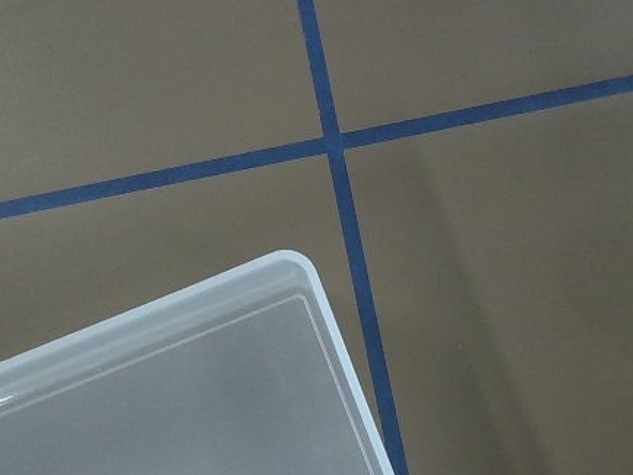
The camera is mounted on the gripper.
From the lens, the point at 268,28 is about 16.3in away.
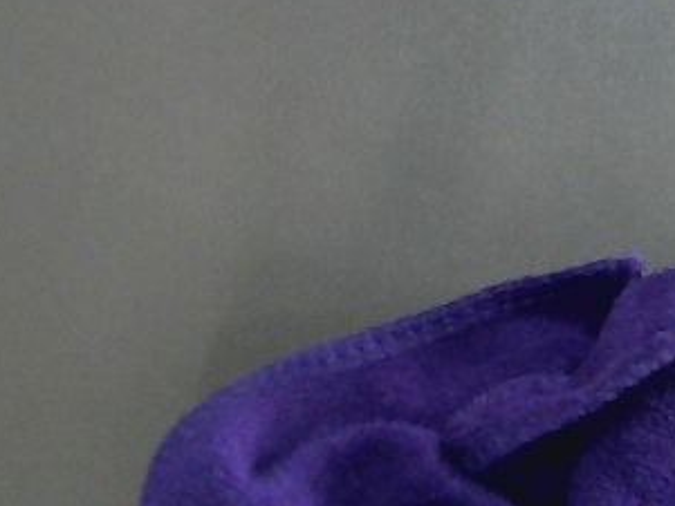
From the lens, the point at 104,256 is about 8.0in away.
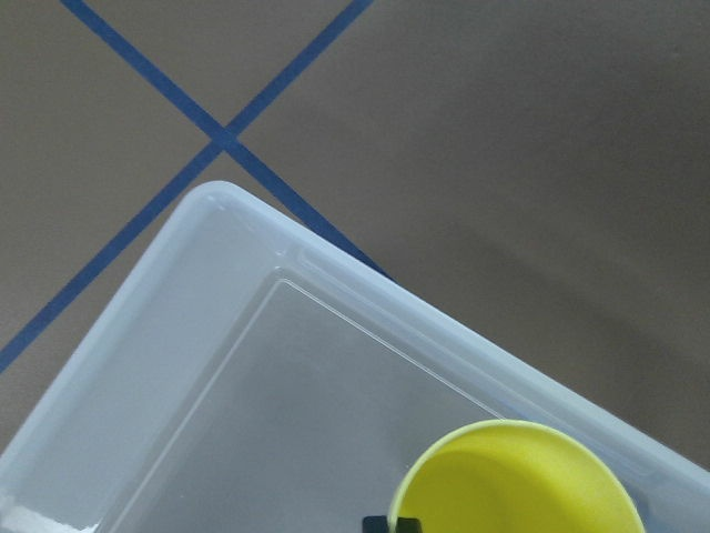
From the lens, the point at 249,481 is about 10.2in away.
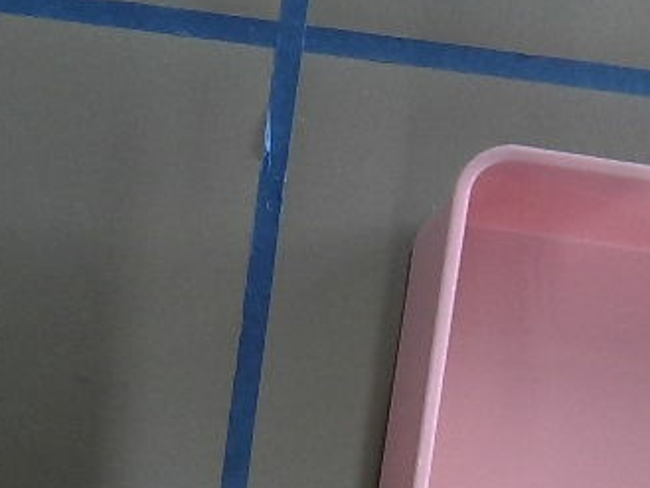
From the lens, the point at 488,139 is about 14.2in away.
